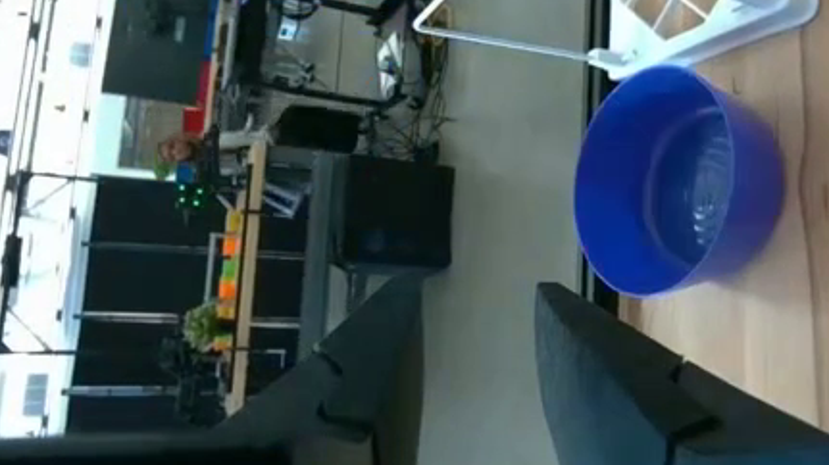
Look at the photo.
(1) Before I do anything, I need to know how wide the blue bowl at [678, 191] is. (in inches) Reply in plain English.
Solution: Something like 4.5 inches.
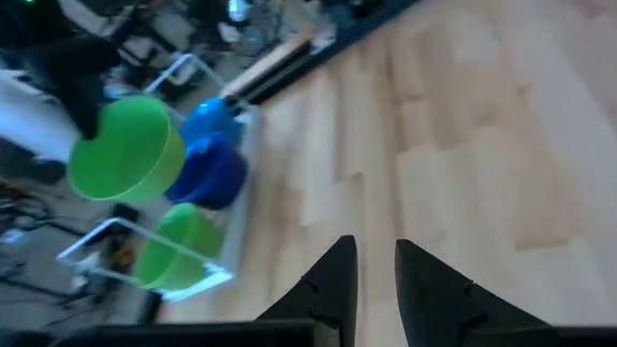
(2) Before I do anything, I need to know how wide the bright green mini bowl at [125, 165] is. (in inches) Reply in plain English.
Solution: Something like 4.6 inches.
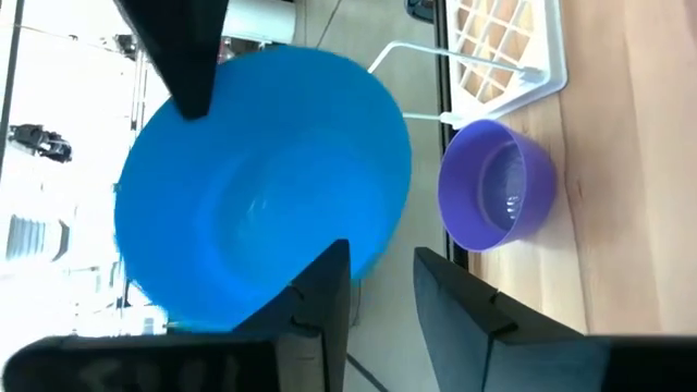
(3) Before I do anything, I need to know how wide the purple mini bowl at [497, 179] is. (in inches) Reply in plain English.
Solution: Something like 4.5 inches.
